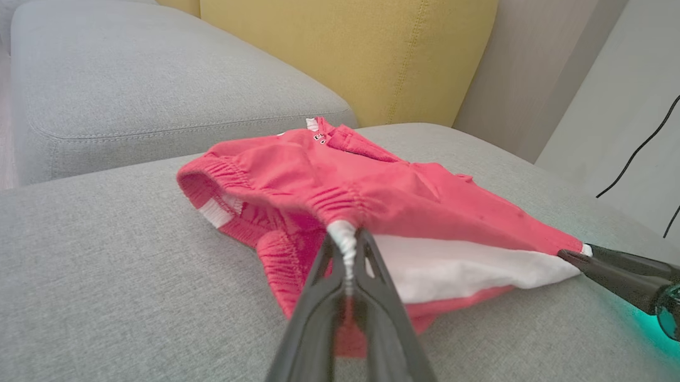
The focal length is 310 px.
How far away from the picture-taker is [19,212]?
20.5cm

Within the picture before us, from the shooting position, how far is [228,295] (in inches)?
6.73

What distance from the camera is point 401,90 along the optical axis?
0.671 metres

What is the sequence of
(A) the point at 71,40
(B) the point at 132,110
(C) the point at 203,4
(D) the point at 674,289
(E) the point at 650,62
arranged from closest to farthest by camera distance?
(D) the point at 674,289 → (B) the point at 132,110 → (A) the point at 71,40 → (E) the point at 650,62 → (C) the point at 203,4

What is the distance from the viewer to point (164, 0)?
4.894ft

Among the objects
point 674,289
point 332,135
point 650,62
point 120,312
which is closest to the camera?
point 120,312

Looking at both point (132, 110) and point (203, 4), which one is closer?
point (132, 110)

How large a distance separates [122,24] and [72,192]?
73.7cm

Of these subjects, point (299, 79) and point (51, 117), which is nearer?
point (51, 117)

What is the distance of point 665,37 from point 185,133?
1074 mm

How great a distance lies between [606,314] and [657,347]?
0.047 metres

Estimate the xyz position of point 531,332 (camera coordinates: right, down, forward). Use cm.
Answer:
(13.0, 9.6, 19.6)

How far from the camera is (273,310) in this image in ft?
0.551

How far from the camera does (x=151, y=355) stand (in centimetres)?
13.6

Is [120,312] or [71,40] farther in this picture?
[71,40]

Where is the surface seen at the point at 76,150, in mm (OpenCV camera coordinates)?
(-324, -50, 379)

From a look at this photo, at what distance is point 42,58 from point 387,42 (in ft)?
2.058

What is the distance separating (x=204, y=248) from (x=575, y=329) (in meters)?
0.269

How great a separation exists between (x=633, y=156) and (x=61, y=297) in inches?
44.78

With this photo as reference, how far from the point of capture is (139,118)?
0.426 m

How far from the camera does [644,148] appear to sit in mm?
767

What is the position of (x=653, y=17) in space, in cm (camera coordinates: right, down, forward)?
(75.9, -42.5, 71.2)

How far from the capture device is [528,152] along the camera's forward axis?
0.844m
